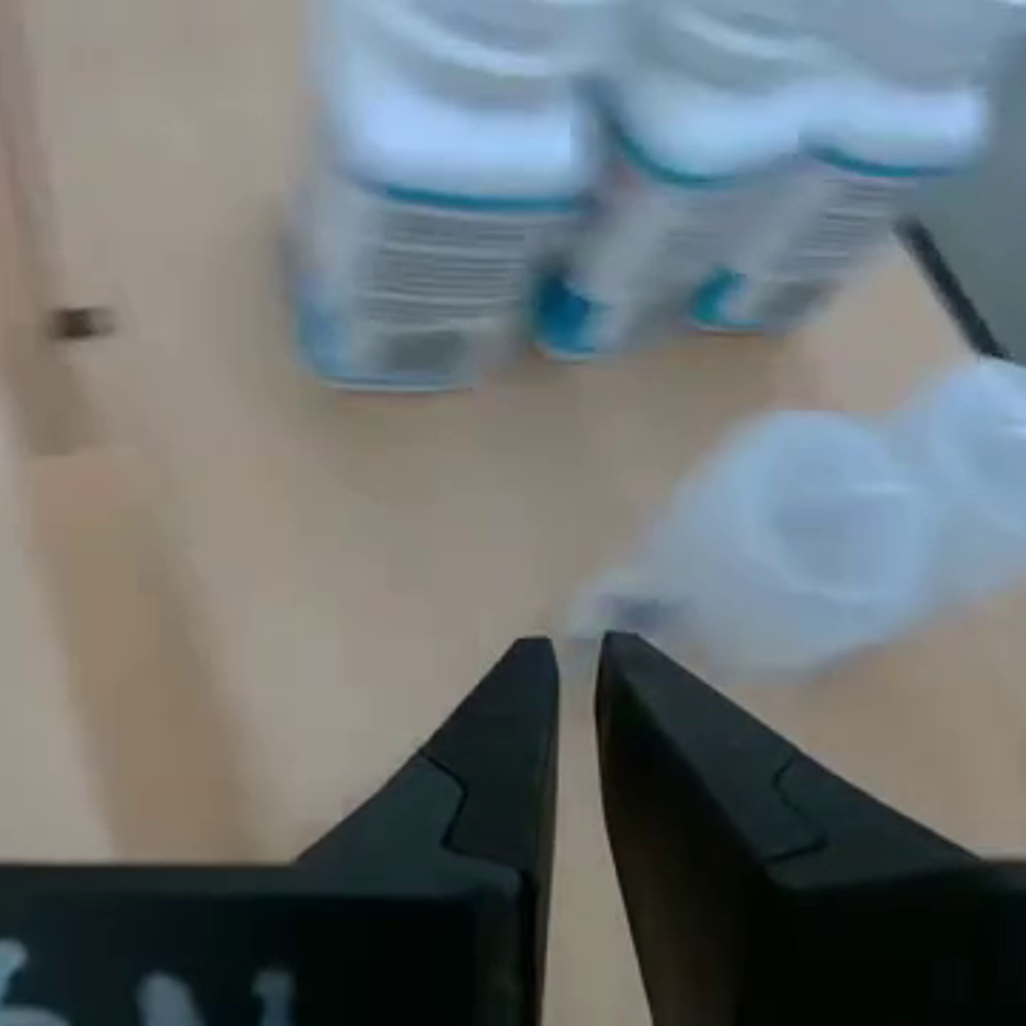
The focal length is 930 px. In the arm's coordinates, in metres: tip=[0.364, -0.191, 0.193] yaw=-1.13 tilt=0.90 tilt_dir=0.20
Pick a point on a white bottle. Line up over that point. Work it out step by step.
White bottle: pixel (451, 172)
Spot straight below the gripper: (337, 887)
Error right in the image ≈ -0.019 m (as if seen from straight overhead; perspective puts the point's pixel right of the landing spot)
Error up in the image ≈ 0.067 m
Image right, in the arm's axes = (cos(yaw), sin(yaw)) = (cos(-1.13), sin(-1.13)) = (0.427, -0.904)
Image up, in the arm's axes = (-sin(yaw), cos(yaw)) = (0.904, 0.427)
Move = error right × image right + error up × image up = -0.019 × (0.427, -0.904) + 0.067 × (0.904, 0.427) = (0.052, 0.046) m
Goal = tip + move = (0.364, -0.191) + (0.052, 0.046) = (0.416, -0.145) m
Length of the move = √(0.052² + 0.046²) = 0.069 m
Lined up before moving (within 0.02 m)? 0.069 ≥ 0.02, so no
